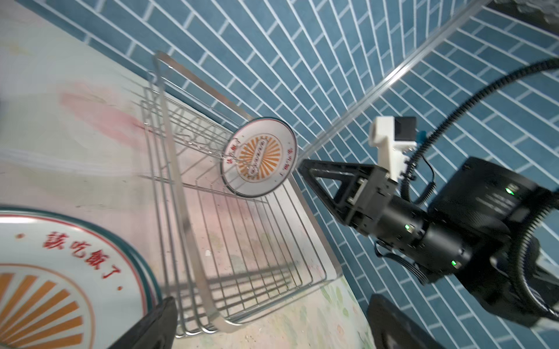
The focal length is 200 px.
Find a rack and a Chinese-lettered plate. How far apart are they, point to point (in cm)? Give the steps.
Rack: pixel (247, 255), depth ≈ 37.7 cm
Chinese-lettered plate: pixel (261, 148), depth ≈ 43.8 cm
Difference across the image ≈ 20.5 cm
Depth difference = 43.8 - 37.7 = 6.1 cm
Distance = √(difference across the image² + depth difference²) = √(20.5² + 6.1²) = 21.4 cm
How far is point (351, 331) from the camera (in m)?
0.513
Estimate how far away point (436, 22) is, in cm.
67.6
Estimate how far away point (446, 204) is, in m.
0.199
